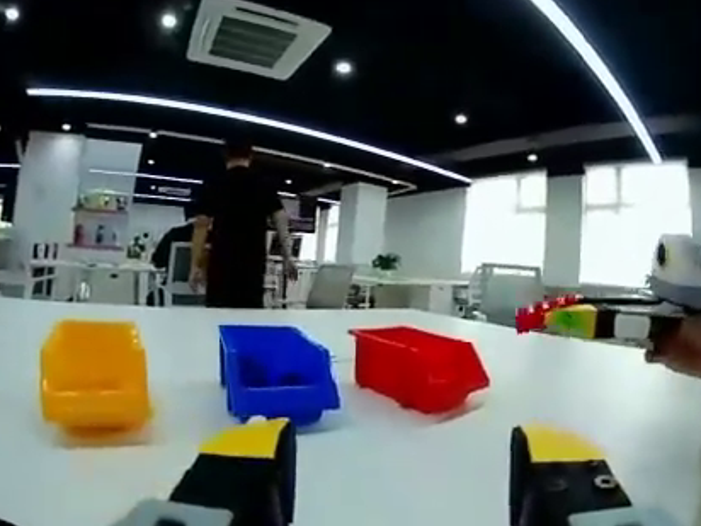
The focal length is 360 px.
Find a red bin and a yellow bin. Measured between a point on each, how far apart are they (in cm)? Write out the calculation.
Red bin: at (427, 370), depth ≈ 40.9 cm
Yellow bin: at (91, 360), depth ≈ 31.1 cm
Offset in the image plane ≈ 40.7 cm
Depth offset = 40.9 - 31.1 = 9.8 cm
Total distance = √(offset in the image plane² + depth offset²) = √(40.7² + 9.8²) = 41.9 cm
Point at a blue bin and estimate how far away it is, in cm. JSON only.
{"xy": [273, 370], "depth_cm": 45.7}
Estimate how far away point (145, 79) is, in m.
2.701
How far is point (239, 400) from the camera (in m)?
0.309
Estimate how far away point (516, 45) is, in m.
2.504
